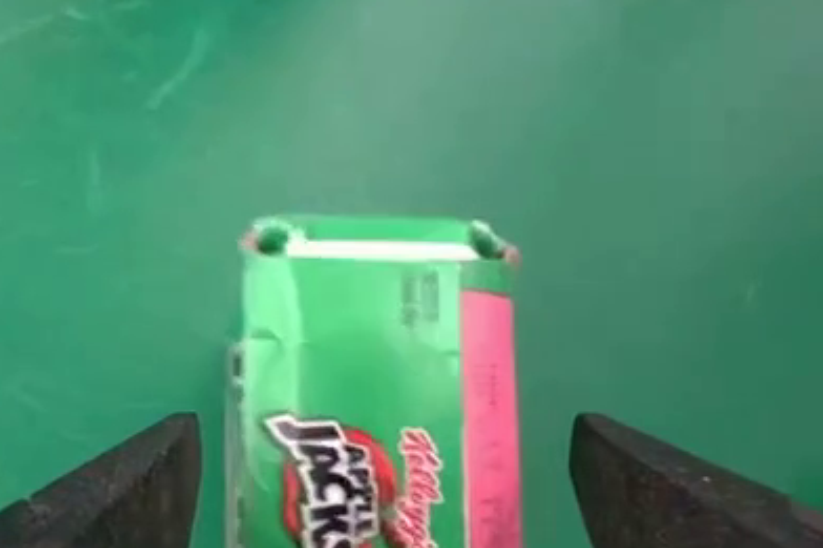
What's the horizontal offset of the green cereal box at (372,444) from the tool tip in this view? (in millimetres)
Left: 4 millimeters
